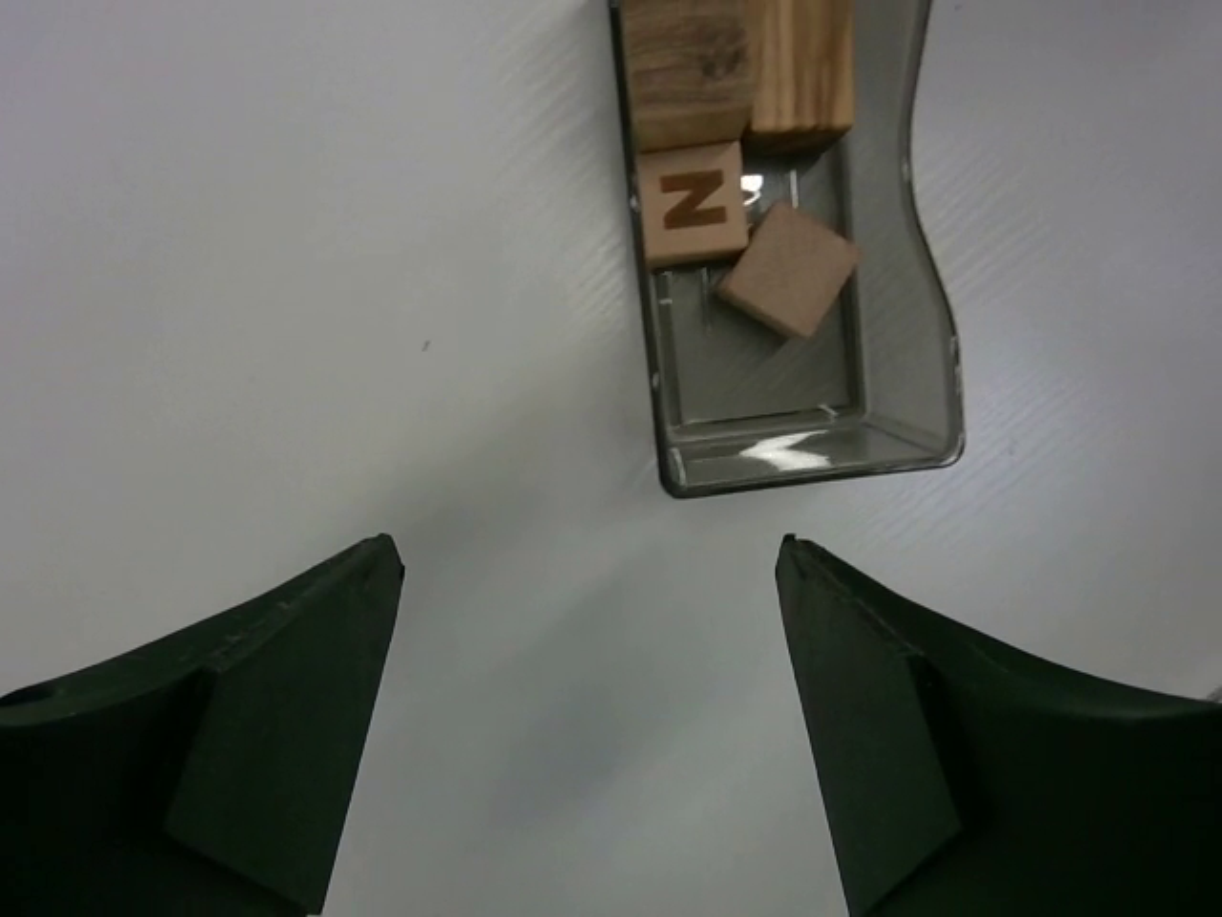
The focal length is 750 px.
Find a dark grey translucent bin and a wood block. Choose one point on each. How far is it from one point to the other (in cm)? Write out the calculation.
Dark grey translucent bin: at (757, 409), depth ≈ 25.5 cm
Wood block: at (791, 276), depth ≈ 21.8 cm
Offset in the image plane ≈ 3.7 cm
Depth offset = 25.5 − 21.8 = 3.7 cm
Straight-line distance = √(offset in the image plane² + depth offset²) = √(3.7² + 3.7²) = 5.2 cm
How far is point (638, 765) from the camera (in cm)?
27.8
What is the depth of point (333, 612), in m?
0.11
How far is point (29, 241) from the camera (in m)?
0.25
